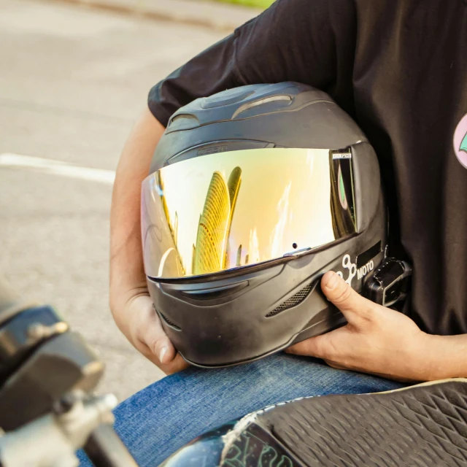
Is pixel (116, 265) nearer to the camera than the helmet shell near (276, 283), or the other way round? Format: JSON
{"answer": "helmet shell near (276, 283)"}
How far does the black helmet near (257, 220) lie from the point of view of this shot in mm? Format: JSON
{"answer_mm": 935}
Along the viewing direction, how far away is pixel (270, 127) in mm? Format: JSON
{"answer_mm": 979}
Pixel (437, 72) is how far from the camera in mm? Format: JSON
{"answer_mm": 946}
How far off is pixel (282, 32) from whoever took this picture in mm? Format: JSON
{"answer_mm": 1003}
